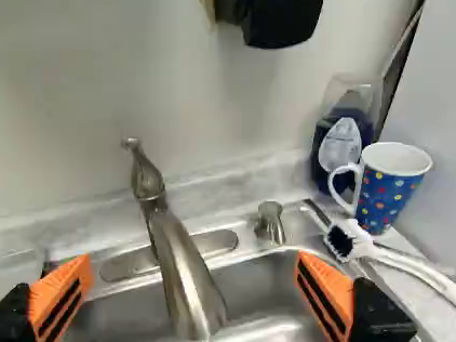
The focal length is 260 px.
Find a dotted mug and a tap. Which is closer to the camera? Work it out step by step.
Dotted mug: at (390, 172), depth ≈ 36.2 cm
Tap: at (196, 304), depth ≈ 21.3 cm
Compare the depths: 21.3 < 36.2
Closer: tap
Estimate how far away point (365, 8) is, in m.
0.382
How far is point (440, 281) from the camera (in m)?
0.358
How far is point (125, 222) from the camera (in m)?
0.515
